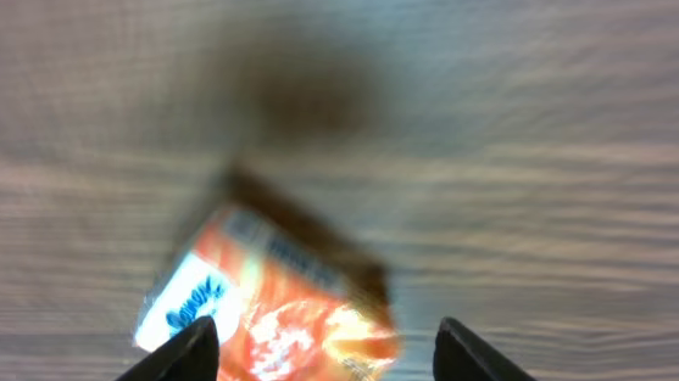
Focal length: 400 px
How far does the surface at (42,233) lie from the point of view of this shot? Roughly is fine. 5 in
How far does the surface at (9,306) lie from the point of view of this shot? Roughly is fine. 6 in
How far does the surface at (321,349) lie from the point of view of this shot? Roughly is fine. 5 in
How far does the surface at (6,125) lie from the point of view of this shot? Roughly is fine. 5 in
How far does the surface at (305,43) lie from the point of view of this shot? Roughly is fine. 5 in
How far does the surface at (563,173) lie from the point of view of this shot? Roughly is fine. 5 in
